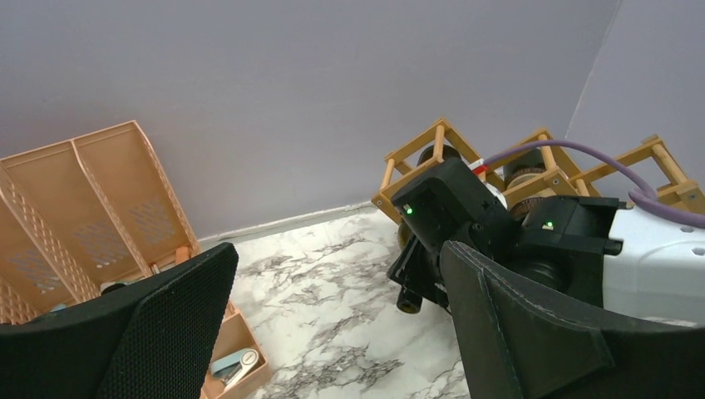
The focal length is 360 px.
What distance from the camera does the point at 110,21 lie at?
0.463m

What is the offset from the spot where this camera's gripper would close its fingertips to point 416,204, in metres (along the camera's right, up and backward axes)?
(0.058, 0.019, -0.151)

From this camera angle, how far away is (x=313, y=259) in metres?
0.667

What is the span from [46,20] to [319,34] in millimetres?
347

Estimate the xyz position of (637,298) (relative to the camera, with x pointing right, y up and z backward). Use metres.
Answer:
(0.174, -0.058, -0.219)

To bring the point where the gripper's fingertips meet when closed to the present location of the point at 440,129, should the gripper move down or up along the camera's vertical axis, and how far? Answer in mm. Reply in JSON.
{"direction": "up", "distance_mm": 135}

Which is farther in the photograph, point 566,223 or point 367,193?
point 367,193

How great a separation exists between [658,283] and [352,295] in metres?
0.448

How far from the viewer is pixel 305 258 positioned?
670mm

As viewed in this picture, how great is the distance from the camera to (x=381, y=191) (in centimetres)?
56.2

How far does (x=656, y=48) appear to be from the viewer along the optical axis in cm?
65.3

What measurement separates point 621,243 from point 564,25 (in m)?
0.635

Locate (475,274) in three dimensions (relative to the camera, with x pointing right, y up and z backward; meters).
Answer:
(0.037, -0.022, -0.111)

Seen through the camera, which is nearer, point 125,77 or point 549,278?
point 549,278

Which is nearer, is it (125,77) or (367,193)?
(125,77)

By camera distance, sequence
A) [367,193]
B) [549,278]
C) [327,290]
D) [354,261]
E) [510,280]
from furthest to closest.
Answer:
1. [367,193]
2. [354,261]
3. [327,290]
4. [549,278]
5. [510,280]

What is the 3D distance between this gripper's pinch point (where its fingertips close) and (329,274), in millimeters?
504

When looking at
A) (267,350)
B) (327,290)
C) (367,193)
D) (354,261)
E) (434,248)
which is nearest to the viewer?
(434,248)

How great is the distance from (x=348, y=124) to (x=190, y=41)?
0.286m

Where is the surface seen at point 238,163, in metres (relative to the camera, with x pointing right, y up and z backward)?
(-0.211, 0.073, -0.646)

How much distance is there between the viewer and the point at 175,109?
0.554m

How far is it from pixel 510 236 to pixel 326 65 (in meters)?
0.425

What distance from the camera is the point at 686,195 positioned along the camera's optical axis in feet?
1.379

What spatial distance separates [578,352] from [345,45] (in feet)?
1.927

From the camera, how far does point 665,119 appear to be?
2.186 feet

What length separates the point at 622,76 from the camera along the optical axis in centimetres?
72.4

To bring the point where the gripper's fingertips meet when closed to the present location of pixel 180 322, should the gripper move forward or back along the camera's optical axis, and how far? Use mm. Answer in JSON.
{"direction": "back", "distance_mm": 48}
